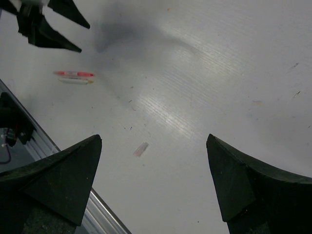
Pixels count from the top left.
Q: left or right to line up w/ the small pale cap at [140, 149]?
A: left
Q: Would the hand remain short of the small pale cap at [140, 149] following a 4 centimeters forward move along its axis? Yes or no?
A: Yes
